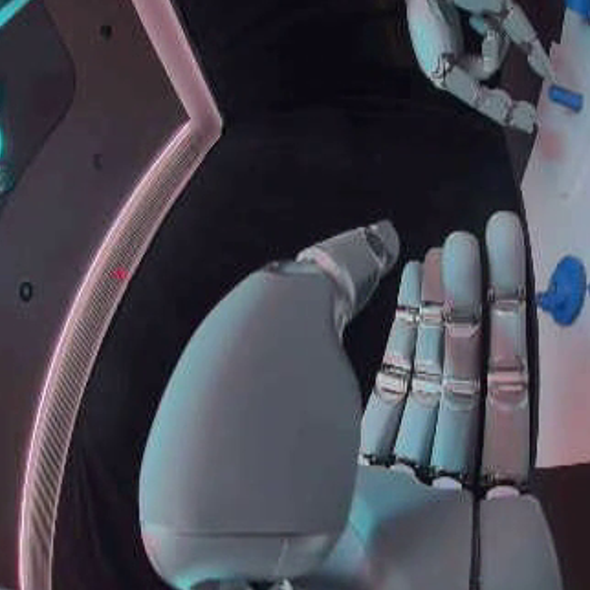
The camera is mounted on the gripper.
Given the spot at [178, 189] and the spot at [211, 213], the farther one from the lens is the spot at [178, 189].
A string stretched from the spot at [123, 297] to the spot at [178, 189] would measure 24.2 in.
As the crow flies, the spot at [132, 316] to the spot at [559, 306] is 59.7 in.
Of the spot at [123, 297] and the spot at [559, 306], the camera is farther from the spot at [123, 297].
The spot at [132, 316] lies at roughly 46.3 in from the camera.
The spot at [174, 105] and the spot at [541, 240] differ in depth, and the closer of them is the spot at [541, 240].
